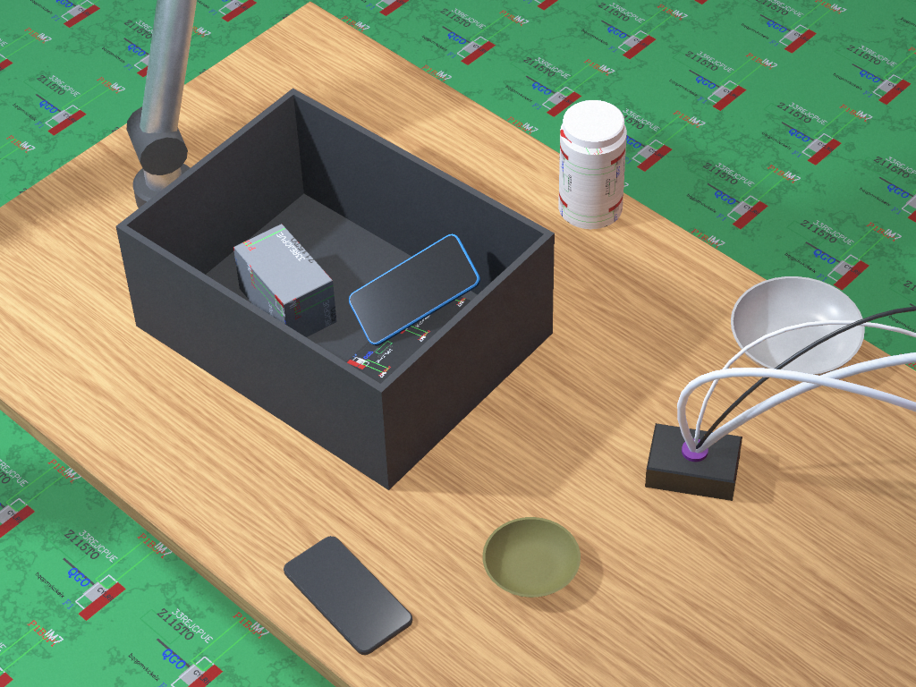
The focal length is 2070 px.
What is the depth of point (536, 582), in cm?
222.0
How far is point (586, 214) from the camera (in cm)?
255.0
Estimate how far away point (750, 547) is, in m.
2.25
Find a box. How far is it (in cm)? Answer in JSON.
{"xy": [285, 281], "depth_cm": 242.2}
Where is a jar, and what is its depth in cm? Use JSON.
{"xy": [592, 165], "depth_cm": 248.6}
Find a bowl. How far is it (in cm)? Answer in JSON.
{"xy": [531, 556], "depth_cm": 224.3}
